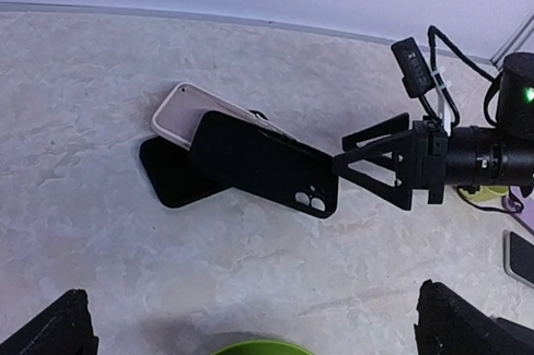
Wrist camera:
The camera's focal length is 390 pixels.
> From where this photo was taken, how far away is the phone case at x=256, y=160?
37.3 centimetres
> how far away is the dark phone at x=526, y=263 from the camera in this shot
42.7 centimetres
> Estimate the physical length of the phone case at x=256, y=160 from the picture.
15.3 centimetres
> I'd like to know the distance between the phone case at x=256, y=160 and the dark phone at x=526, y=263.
42.6 centimetres
